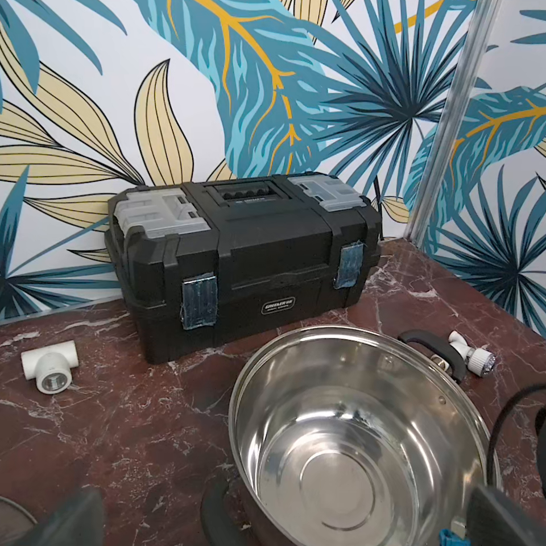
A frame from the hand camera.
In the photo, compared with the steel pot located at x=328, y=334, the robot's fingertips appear lower.
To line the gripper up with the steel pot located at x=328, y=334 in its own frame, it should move 6 cm to the right and 18 cm down.
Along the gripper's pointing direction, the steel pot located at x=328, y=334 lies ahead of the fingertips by 33 cm.
